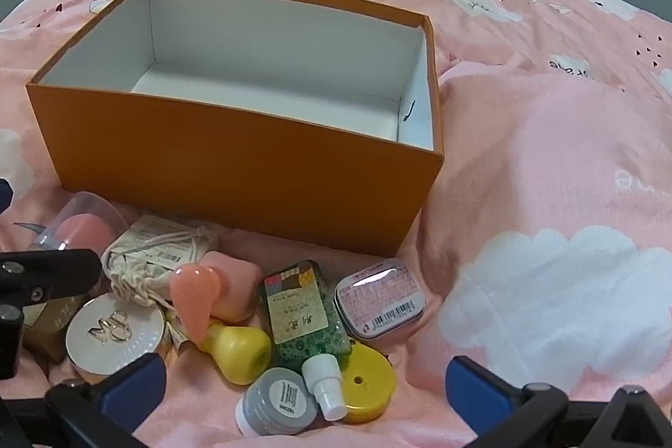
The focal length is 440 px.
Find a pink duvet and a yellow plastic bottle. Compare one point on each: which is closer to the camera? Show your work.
Pink duvet: pixel (592, 242), depth ≈ 23.5 cm
Yellow plastic bottle: pixel (242, 350), depth ≈ 27.2 cm
Comparison: 23.5 < 27.2
Closer: pink duvet
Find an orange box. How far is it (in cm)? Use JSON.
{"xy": [344, 106], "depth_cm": 45.2}
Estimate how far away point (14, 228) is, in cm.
29.4
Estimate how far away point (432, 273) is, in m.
0.320
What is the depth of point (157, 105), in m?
0.257
